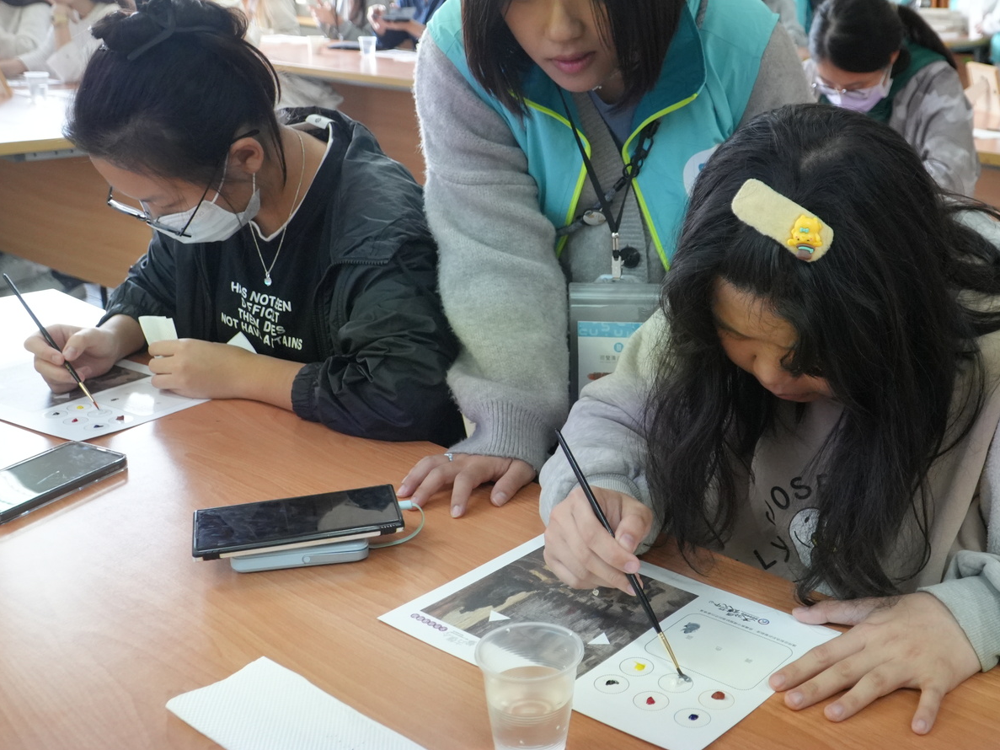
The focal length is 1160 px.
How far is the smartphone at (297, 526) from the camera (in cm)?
99.2
